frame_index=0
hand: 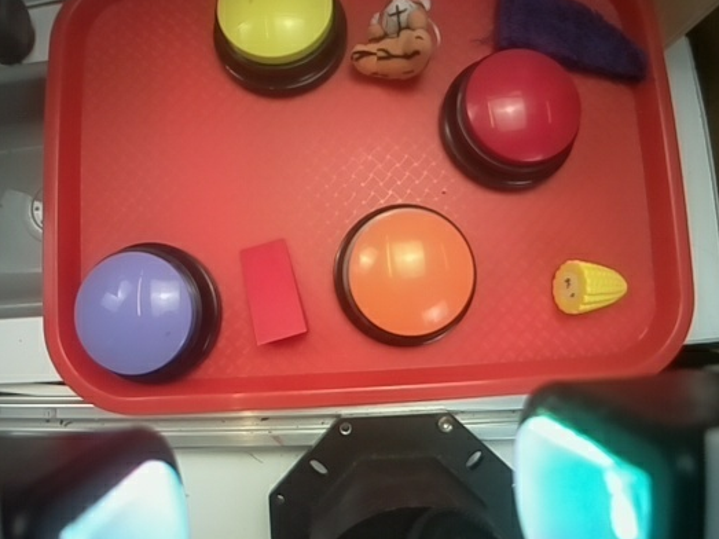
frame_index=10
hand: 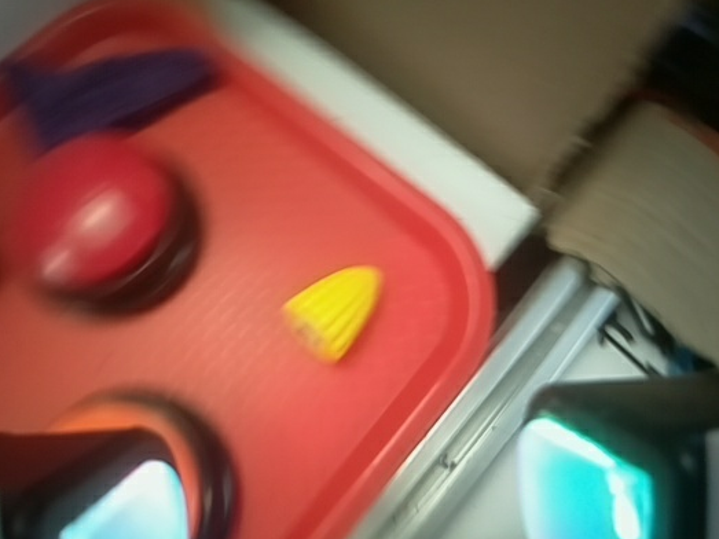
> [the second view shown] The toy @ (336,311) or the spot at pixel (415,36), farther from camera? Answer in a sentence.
Between the toy @ (336,311) and the spot at pixel (415,36), the object deeper in the scene is the spot at pixel (415,36).
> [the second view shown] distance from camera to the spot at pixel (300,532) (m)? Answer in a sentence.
Measured from the camera, the spot at pixel (300,532) is 0.176 meters away.
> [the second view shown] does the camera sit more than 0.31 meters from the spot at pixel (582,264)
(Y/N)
N
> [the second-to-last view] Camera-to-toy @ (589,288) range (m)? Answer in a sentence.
The distance between the camera and the toy @ (589,288) comes out to 0.270 meters.
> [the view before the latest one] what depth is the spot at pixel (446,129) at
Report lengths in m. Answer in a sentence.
The camera depth at the spot at pixel (446,129) is 0.296 meters.
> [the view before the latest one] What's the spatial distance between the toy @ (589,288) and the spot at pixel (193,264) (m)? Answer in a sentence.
The vector from the toy @ (589,288) to the spot at pixel (193,264) has a length of 0.243 meters.
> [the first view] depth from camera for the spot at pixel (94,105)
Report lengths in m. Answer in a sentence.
From where the picture was taken, the spot at pixel (94,105) is about 0.302 meters away.
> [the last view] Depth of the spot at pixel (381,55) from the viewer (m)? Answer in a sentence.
The z-distance from the camera to the spot at pixel (381,55) is 0.254 meters.
